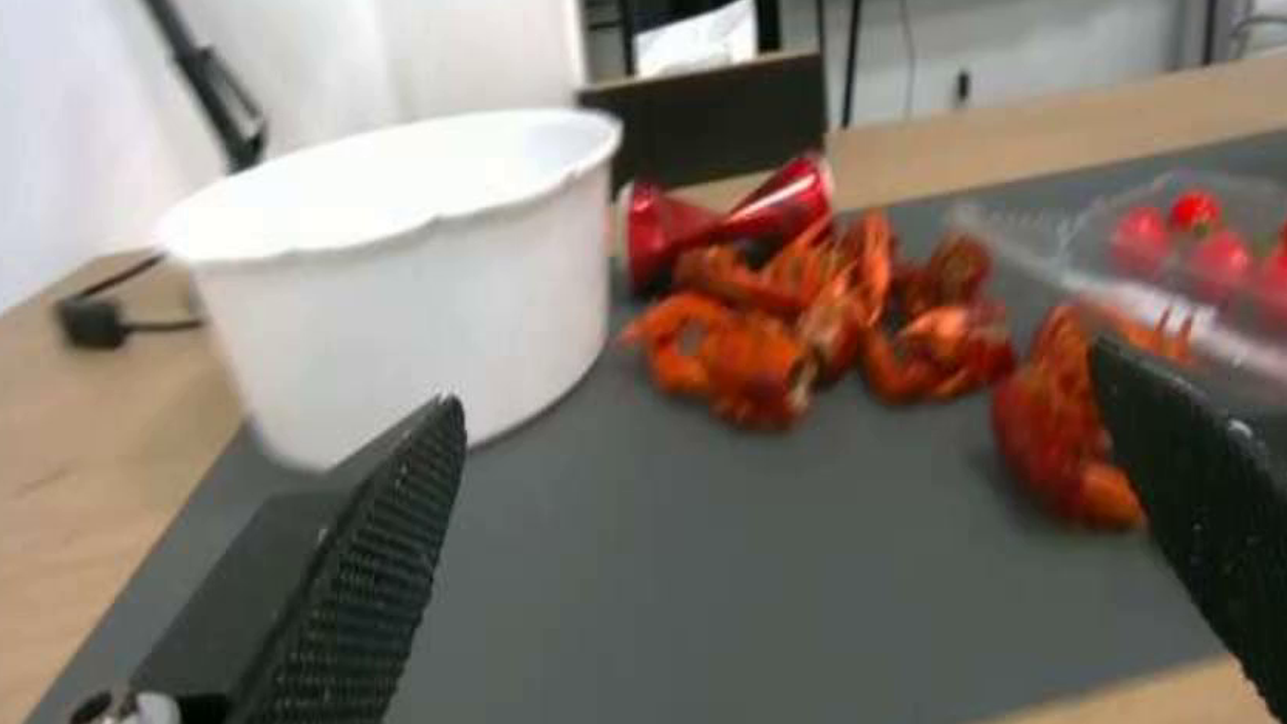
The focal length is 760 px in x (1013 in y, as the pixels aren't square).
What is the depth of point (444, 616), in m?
0.26
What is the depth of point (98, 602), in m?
0.29
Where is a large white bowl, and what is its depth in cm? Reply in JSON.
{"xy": [401, 259], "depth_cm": 29.8}
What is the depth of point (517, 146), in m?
0.48
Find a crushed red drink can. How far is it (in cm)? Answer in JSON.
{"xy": [724, 220], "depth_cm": 44.6}
